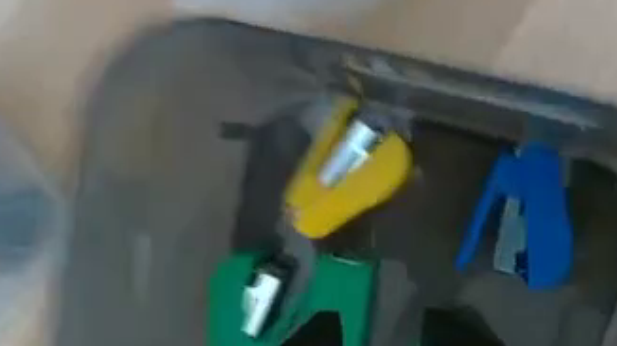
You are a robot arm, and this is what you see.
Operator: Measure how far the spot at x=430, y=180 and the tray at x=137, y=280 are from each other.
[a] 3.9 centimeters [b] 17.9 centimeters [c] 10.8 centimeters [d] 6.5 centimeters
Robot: [c]
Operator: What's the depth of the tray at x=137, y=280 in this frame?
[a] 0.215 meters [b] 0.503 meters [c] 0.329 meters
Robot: [a]
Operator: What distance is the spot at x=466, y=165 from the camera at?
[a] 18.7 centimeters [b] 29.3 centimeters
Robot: [a]
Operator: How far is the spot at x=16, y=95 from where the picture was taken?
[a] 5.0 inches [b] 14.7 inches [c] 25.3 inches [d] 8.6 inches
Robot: [d]
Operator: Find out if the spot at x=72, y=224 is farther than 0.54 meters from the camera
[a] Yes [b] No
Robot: [b]
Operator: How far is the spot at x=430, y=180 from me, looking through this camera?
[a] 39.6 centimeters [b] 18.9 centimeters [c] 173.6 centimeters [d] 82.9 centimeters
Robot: [b]
